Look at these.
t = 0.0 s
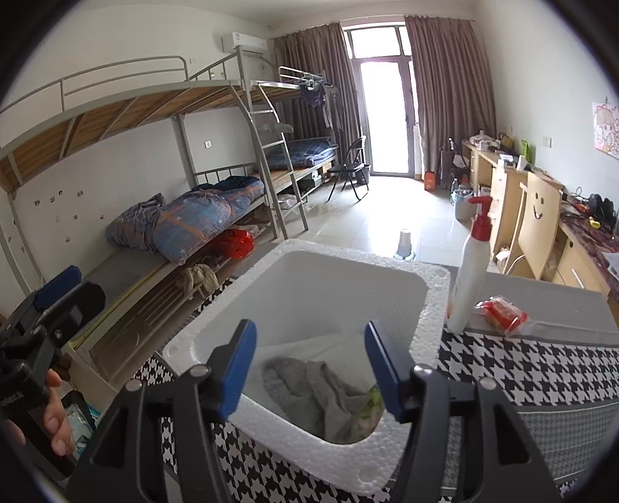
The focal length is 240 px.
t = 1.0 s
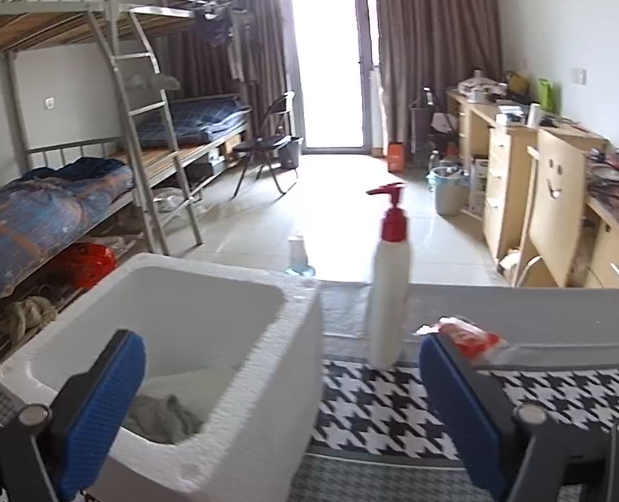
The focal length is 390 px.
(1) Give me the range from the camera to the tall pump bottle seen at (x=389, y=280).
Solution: 35.6 centimetres.
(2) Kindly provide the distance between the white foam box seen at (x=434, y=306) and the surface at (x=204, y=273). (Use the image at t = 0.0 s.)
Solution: 174.5 centimetres.
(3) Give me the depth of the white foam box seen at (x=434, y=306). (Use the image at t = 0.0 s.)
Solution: 14.9 centimetres.
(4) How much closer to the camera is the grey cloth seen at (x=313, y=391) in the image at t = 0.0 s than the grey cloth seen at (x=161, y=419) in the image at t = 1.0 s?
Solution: 6.5 centimetres.
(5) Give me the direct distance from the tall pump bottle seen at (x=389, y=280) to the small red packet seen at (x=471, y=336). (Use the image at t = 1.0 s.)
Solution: 13.3 centimetres.
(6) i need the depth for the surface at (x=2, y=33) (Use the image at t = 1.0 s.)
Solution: 126.5 centimetres.
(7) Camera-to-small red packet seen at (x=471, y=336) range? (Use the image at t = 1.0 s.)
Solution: 39.8 centimetres.
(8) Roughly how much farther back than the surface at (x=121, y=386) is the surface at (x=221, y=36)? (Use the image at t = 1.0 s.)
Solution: 252.3 centimetres.
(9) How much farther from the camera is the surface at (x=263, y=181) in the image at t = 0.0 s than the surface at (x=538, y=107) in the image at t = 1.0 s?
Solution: 41.9 centimetres.
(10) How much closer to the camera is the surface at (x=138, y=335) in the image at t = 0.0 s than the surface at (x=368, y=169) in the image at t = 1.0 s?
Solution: 220.4 centimetres.
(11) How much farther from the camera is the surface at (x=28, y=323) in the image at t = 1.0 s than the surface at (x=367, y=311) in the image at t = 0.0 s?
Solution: 115.7 centimetres.
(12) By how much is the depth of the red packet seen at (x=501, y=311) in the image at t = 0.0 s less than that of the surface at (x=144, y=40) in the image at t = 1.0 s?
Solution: 150.9 centimetres.
